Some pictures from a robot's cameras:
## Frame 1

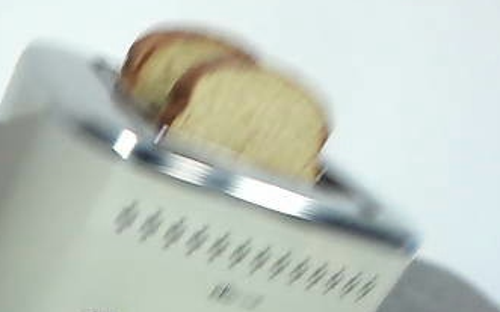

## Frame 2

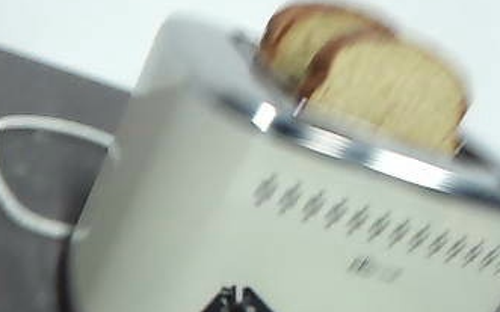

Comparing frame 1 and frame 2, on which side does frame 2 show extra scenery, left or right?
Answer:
left
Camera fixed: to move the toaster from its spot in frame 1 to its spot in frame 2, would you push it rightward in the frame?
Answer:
yes
